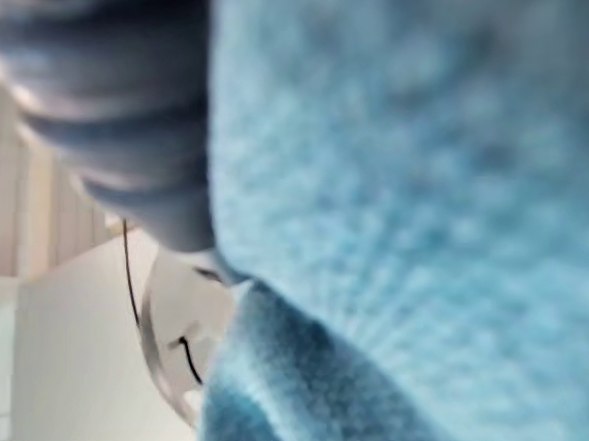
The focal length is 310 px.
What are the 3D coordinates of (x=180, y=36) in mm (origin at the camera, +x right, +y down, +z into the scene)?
(-19, -30, 51)

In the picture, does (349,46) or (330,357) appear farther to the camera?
(330,357)

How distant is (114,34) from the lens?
4.6 centimetres

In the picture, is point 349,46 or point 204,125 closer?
point 349,46

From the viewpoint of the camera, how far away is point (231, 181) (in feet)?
0.218

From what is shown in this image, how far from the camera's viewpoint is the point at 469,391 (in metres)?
0.051

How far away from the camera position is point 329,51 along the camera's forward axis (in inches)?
1.50

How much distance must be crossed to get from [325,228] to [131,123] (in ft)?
0.145

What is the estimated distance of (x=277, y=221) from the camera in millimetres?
60

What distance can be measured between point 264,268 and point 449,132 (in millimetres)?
46

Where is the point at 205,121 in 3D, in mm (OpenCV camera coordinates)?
(-19, -21, 65)

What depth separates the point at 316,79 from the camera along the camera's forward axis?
0.129ft

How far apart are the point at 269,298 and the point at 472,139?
5.3cm

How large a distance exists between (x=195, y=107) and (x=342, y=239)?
4.0 centimetres

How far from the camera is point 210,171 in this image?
0.073 metres

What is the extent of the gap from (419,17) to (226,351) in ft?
0.263

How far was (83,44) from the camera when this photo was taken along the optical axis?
6.1 centimetres

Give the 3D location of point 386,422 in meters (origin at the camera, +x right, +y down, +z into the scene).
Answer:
(0.018, 0.040, 0.059)

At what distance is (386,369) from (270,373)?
2.7 centimetres

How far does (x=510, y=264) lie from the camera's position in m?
0.045

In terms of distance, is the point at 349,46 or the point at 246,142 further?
the point at 246,142
